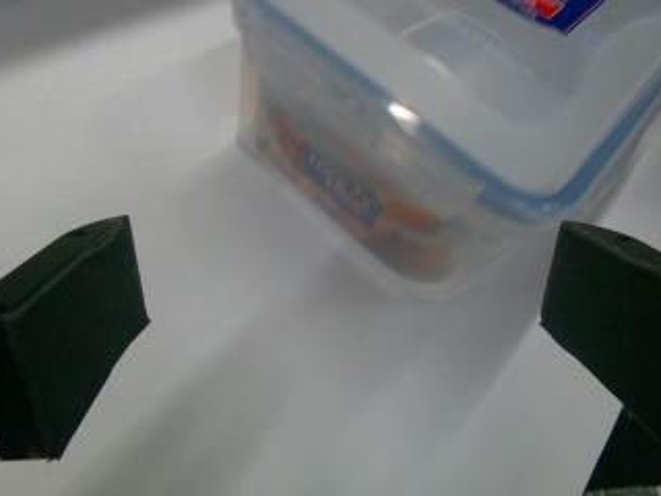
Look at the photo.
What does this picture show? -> It shows a slightly blurry close view of a see-through plastic box with a blue rim on a white surface, between two black gripper fingers.
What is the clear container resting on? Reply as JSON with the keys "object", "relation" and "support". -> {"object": "clear container", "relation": "on", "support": "white surface"}
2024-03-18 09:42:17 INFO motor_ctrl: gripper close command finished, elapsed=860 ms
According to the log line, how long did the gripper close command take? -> The gripper close command took 860 ms.
In this image, is the surface at [120, 451] over 0.17 meters away from the camera? -> no
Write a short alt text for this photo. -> A clear plastic container with a blue-edged lid sits on a white surface, with two dark gripper fingers in view.
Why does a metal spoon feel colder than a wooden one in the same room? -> Metal conducts heat away from your hand faster than wood does, so it feels colder even at the same temperature.
